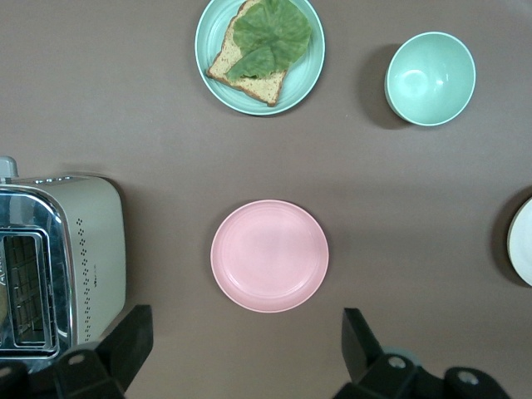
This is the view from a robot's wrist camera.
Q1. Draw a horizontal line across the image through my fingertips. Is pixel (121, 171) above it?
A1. yes

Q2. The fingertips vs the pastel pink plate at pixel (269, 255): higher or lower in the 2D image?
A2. lower

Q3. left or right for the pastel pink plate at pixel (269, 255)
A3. right

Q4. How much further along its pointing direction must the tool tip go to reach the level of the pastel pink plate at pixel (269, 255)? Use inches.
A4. 15.5

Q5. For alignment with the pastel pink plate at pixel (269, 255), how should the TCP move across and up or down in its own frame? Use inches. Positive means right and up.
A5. (0.5, -2.5)

